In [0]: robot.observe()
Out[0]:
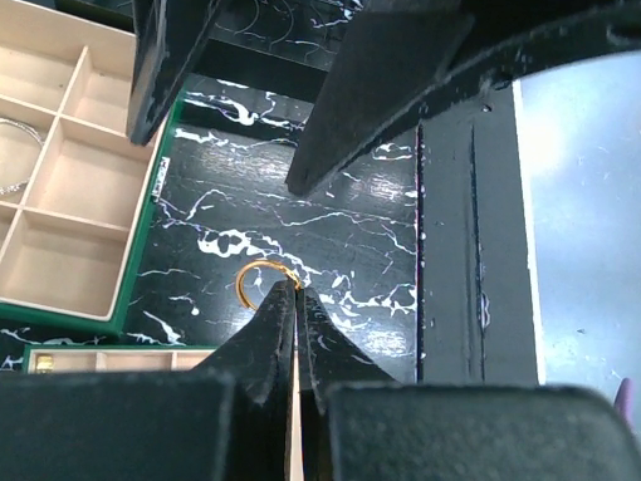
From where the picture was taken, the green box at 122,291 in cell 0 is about thirty-two centimetres away.
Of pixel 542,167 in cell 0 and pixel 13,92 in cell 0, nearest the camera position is pixel 13,92 in cell 0.
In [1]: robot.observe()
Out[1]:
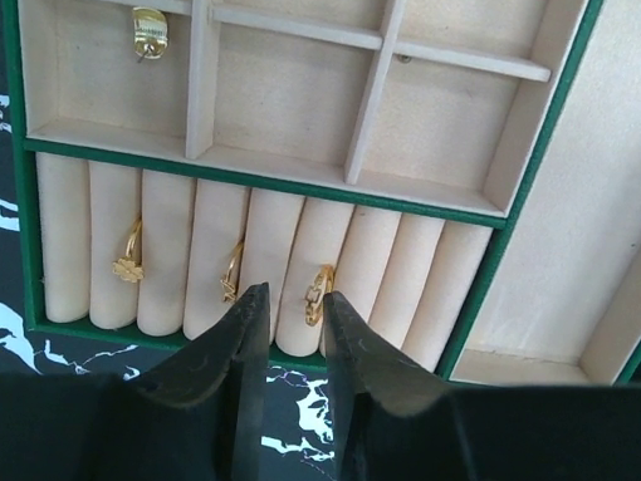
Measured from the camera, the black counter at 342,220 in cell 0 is forty-six centimetres away.
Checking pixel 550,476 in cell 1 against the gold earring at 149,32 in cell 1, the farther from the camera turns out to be the gold earring at 149,32 in cell 1.
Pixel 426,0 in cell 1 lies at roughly fourteen centimetres from the camera.
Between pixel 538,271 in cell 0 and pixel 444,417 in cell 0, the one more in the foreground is pixel 444,417 in cell 0.
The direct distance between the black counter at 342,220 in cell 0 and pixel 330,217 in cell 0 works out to one centimetre.
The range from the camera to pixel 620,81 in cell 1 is fifteen centimetres.
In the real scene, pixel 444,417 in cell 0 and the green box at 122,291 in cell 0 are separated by thirty-two centimetres, point to point.
